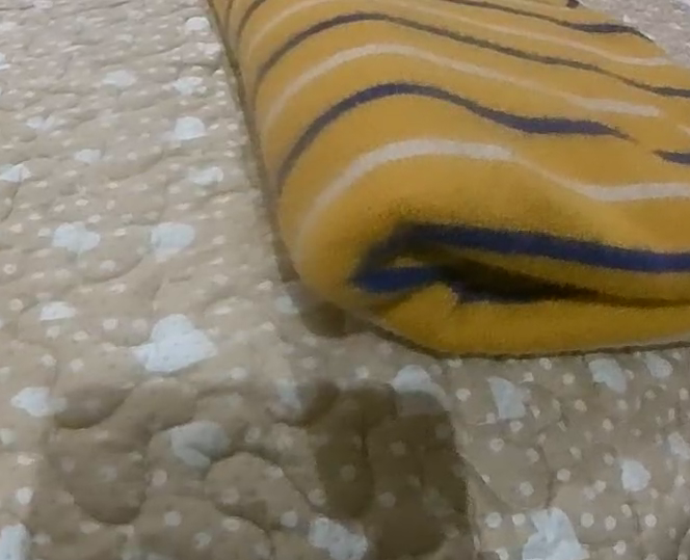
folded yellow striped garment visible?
yes
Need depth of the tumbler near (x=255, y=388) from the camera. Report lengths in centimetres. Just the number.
not in the image
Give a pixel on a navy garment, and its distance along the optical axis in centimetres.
not found
